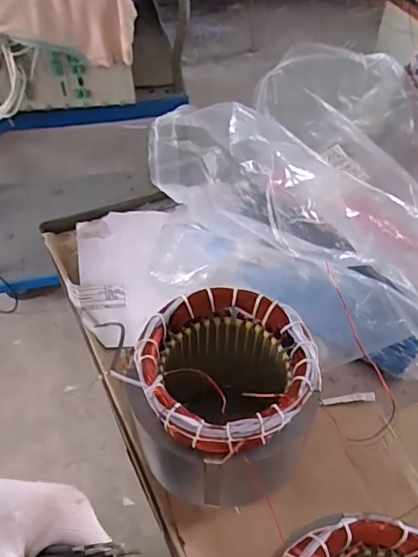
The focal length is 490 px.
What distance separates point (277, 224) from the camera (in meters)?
0.496

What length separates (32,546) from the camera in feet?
0.694

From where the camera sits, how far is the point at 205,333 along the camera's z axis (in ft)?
1.430

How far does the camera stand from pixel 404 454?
47.2 cm

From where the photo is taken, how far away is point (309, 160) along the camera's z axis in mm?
465

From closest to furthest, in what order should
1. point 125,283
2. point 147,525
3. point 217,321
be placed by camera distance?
point 217,321 → point 125,283 → point 147,525

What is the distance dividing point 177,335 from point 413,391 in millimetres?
297

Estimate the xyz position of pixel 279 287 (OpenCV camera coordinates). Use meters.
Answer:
(0.075, 0.012, 0.514)

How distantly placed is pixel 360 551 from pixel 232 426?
4.68 inches

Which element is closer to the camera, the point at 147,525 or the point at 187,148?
the point at 187,148

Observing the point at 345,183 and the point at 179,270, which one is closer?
the point at 345,183

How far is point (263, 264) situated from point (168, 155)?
0.445 feet

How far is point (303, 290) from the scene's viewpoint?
517 mm

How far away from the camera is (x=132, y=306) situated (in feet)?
1.988

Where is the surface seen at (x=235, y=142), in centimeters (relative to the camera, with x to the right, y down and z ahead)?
(2.8, -12.9, 51.2)

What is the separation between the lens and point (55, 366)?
1.587 m

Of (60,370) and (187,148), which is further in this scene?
(60,370)

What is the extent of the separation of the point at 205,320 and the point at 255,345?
2.02 inches

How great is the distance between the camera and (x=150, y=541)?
1.120 m

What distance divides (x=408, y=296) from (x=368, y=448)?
16.5cm

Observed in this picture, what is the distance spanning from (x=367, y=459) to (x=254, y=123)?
350 millimetres

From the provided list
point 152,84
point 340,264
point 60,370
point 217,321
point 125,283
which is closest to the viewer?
point 217,321

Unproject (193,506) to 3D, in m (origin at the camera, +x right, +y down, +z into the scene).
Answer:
(-0.015, 0.214, 0.429)
